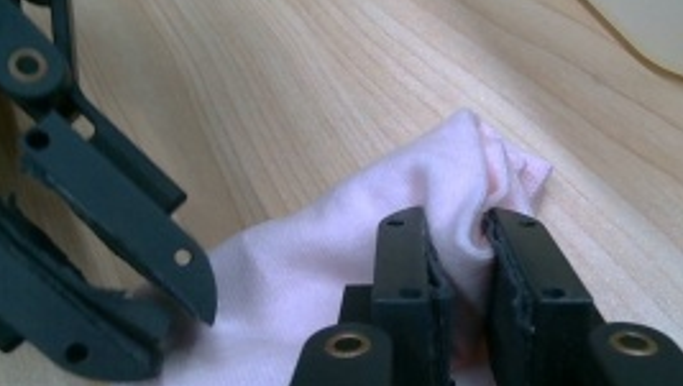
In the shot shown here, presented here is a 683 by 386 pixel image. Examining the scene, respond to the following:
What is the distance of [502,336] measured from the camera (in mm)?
79

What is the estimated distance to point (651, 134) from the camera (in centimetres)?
14.2

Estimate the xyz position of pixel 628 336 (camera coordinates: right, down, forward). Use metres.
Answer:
(0.034, 0.017, 0.062)

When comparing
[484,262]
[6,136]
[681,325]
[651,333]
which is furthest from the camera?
[6,136]

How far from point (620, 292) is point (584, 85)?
0.209 feet

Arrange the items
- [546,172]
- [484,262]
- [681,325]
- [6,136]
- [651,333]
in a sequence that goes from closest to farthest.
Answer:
[651,333]
[484,262]
[681,325]
[546,172]
[6,136]

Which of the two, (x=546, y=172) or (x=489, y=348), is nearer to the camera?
(x=489, y=348)

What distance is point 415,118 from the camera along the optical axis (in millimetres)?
155

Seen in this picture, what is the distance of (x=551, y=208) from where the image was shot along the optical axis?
13.4 centimetres

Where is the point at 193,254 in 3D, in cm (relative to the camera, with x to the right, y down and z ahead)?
(-2.4, 1.0, 9.5)

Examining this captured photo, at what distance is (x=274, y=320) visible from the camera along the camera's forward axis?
0.310ft

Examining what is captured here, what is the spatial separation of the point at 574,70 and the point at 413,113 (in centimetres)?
5.0

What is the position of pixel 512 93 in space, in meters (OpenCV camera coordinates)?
(0.049, -0.029, 0.156)

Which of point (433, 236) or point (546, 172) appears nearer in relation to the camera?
point (433, 236)

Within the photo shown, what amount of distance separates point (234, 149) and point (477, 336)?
0.304ft

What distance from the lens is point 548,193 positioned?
0.137 metres

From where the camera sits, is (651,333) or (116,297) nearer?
(651,333)

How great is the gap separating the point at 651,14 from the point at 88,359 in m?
0.154

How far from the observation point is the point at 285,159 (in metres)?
0.154

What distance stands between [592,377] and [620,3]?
0.131m

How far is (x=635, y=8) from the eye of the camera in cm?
14.8

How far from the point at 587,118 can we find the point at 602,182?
0.070 ft

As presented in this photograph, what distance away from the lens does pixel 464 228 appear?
88mm
